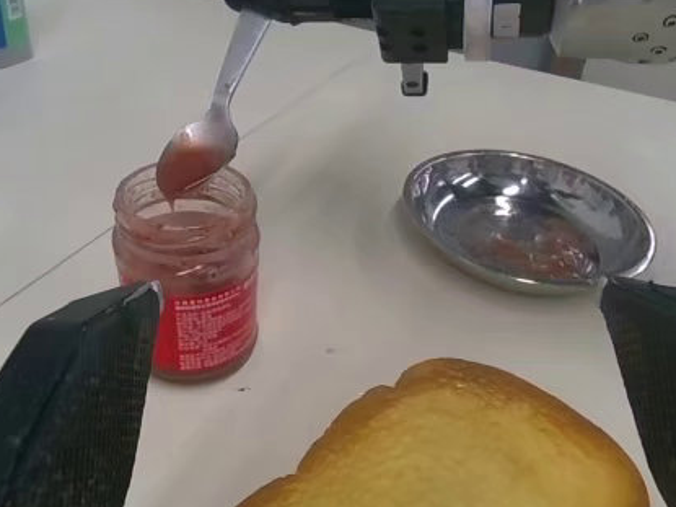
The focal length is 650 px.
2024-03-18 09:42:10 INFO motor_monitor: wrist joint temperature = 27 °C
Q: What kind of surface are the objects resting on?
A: They are resting on a white tabletop.
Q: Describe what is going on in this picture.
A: A robot arm holds a metal spoon with red sauce or jam on it over an open glass jar with a red label. A shiny metal bowl with some red residue sits to the right, and a slice of toasted bread is in the foreground. Dark gripper fingers show at the left and right edges.
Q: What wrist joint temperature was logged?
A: The logged wrist joint temperature was 27 °C.
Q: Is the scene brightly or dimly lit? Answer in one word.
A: Brightly
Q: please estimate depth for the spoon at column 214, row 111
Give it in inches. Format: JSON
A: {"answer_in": 9.9}
